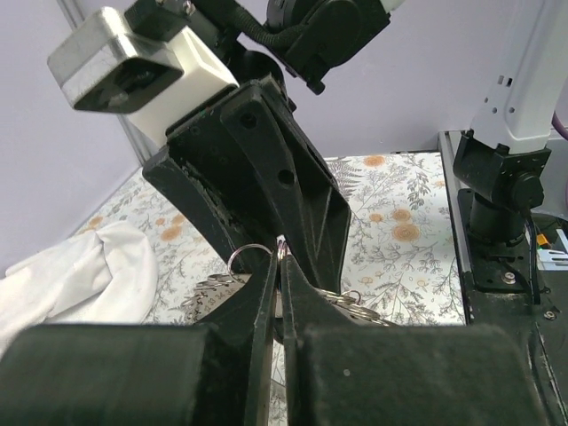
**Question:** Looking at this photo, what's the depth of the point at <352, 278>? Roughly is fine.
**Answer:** From the lens, the point at <352, 278> is about 464 mm away.

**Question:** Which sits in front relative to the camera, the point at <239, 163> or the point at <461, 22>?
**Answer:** Of the point at <239, 163> and the point at <461, 22>, nearest the camera position is the point at <239, 163>.

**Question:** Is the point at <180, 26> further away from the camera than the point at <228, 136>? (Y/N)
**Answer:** N.

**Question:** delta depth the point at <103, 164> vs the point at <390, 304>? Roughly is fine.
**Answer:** The depth of the point at <103, 164> exceeds that of the point at <390, 304> by 391 mm.

